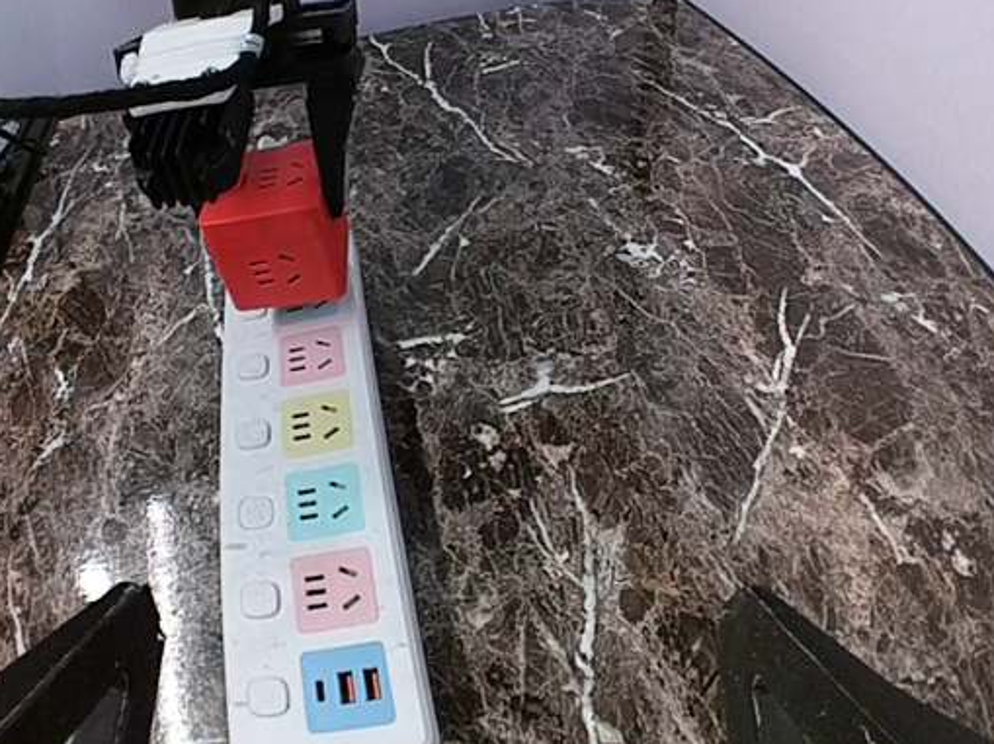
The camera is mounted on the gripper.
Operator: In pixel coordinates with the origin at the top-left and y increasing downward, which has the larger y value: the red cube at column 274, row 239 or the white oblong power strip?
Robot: the white oblong power strip
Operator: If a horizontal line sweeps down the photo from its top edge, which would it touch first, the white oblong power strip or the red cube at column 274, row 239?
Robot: the red cube
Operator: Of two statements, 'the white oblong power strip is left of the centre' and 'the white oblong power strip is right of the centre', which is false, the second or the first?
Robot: the second
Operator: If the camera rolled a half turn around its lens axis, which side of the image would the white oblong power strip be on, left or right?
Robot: right
